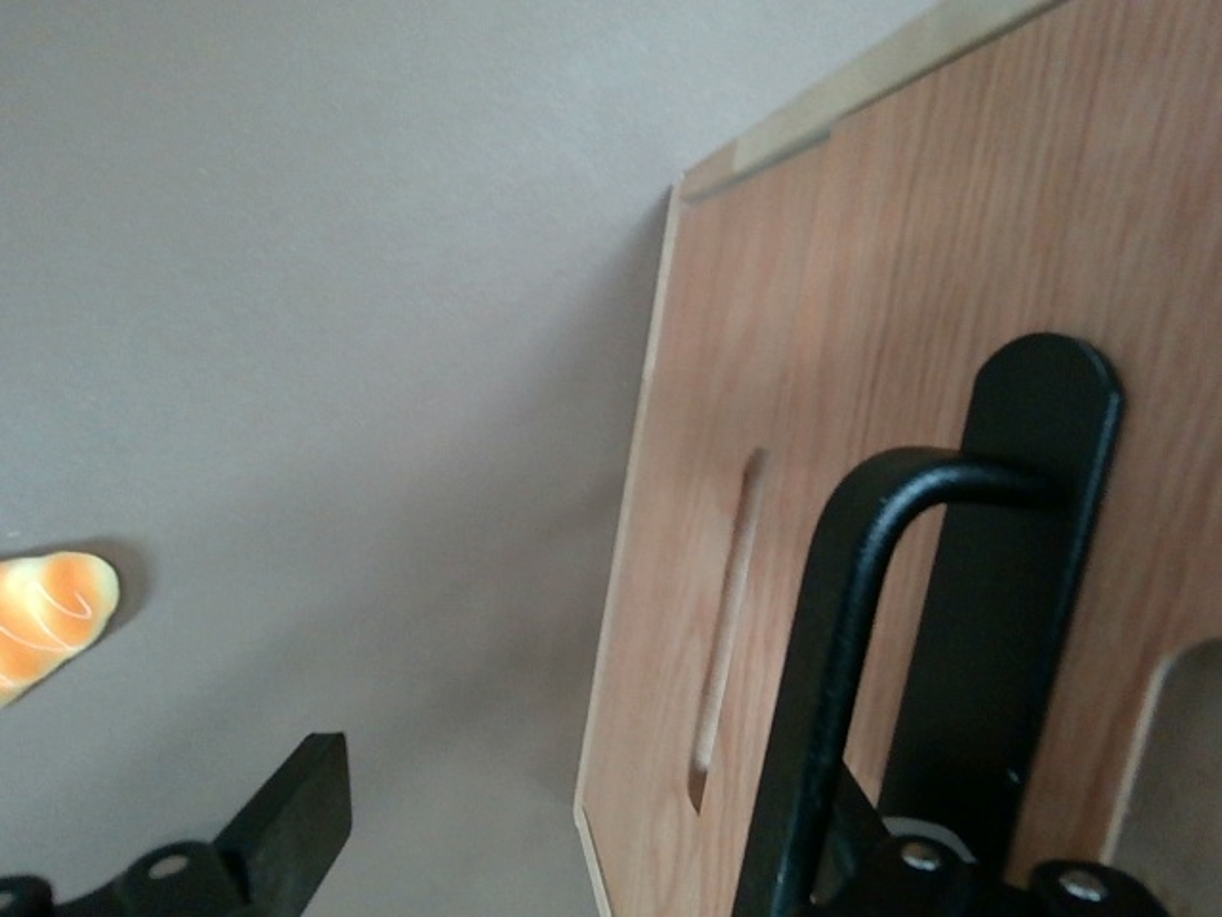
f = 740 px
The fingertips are 7.8 inches off the table.
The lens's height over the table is 13.7 inches.
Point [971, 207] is 8.6 inches above the table.
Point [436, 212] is 0.0 inches above the table.
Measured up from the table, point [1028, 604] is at 10.0 inches.
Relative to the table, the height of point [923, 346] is 8.3 inches.
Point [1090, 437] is 10.1 inches above the table.
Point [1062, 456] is 10.0 inches above the table.
